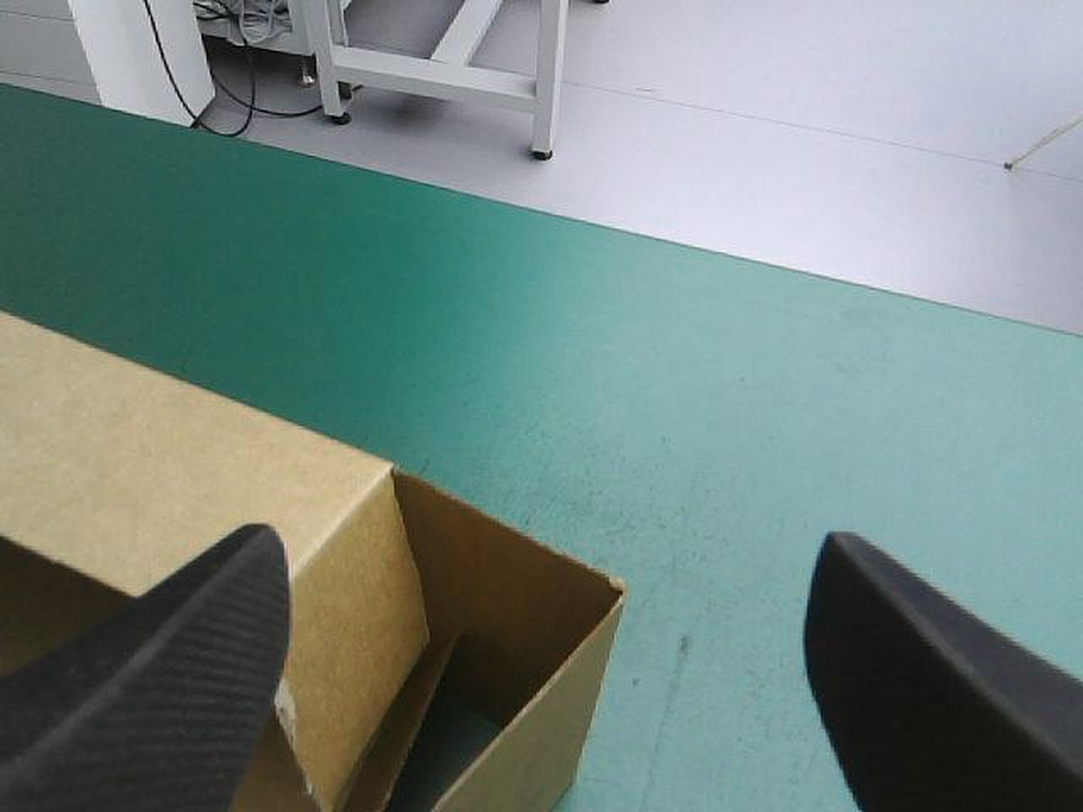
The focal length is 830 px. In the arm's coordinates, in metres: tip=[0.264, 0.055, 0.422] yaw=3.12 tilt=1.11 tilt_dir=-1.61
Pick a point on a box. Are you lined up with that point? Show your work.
Box: pixel (129, 466)
Going straight down, the gripper lands: below the image
Error right in the image ≈ -0.145 m
Error up in the image ≈ 0.123 m
Image right, in the arm's axes = (cos(yaw), sin(yaw)) = (cos(3.12), sin(3.12)) = (-1.000, 0.022)
Image up, in the arm's axes = (-sin(yaw), cos(yaw)) = (-0.022, -1.000)
Move = error right × image right + error up × image up = -0.145 × (-1.000, 0.022) + 0.123 × (-0.022, -1.000) = (0.142, -0.126) m
Goal = tip + move = (0.264, 0.055) + (0.142, -0.126) = (0.406, -0.071) m
Distance to move = √(0.142² + (-0.126)²) = 0.190 m
Lined up (within 0.02 m)? 0.190 ≥ 0.02, so no
